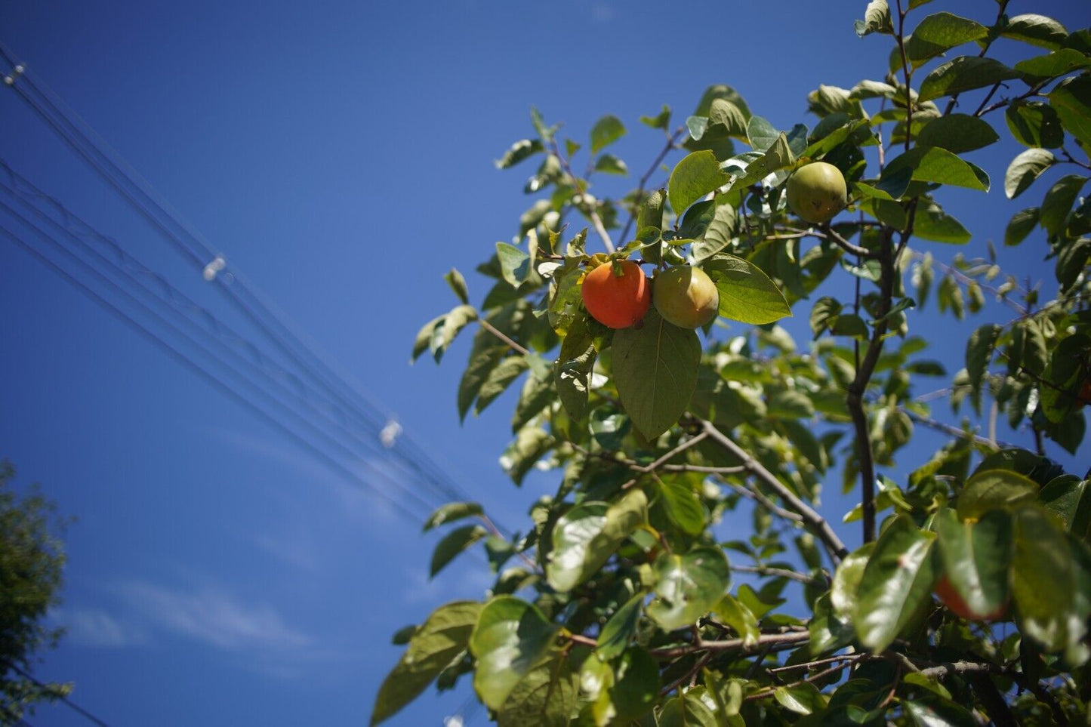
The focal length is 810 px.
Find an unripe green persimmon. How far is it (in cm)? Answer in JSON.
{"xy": [685, 296], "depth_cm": 70.9}
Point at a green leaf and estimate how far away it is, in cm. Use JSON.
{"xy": [894, 583], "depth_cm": 63.0}
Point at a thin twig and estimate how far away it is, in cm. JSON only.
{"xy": [735, 644], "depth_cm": 82.3}
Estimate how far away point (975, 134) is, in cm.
93.9
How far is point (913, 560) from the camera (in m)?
0.643
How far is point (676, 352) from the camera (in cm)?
78.3
